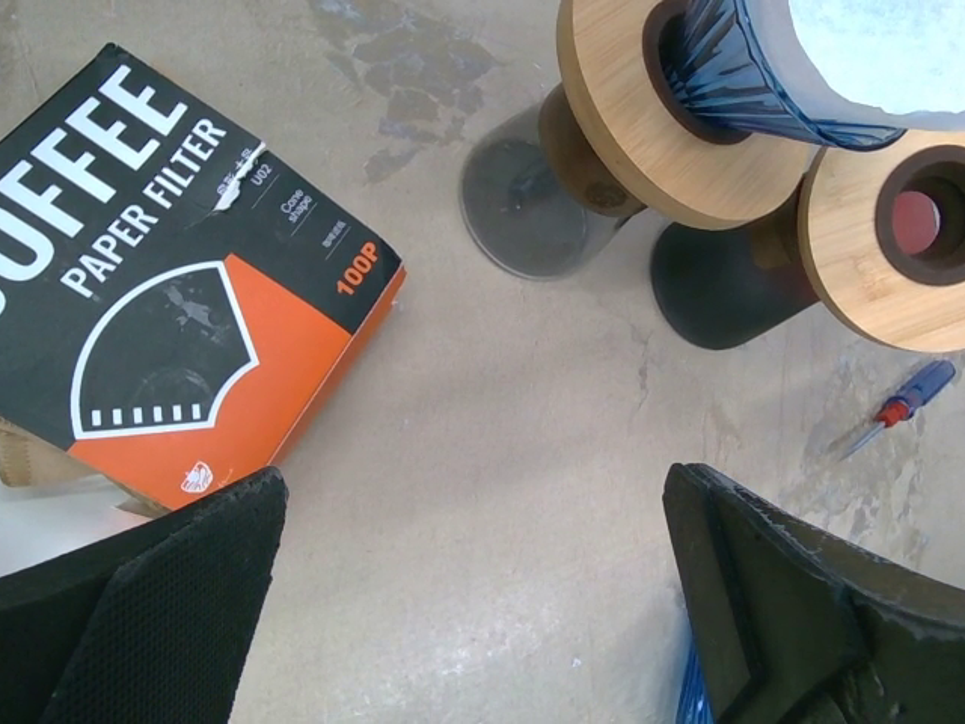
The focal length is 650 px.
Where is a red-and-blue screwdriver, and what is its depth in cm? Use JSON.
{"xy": [922, 388], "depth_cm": 49.7}
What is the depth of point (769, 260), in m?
0.331
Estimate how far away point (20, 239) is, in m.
0.210
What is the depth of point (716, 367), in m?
0.418
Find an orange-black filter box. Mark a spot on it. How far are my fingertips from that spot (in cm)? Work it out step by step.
Where the fingertips would meet: at (486, 474), depth ≈ 14.8 cm
Orange-black filter box: at (131, 290), depth ≈ 22.2 cm
Forward = object depth − fingertip depth = 22.2 − 14.8 = 7.4 cm
Right of the fingertips ≈ -12.6 cm
Down from the fingertips ≈ -5.1 cm
Straight-line distance = √(forward² + right² + down²) = √(7.4² + (-12.6)² + (-5.1)²) = 15.5 cm
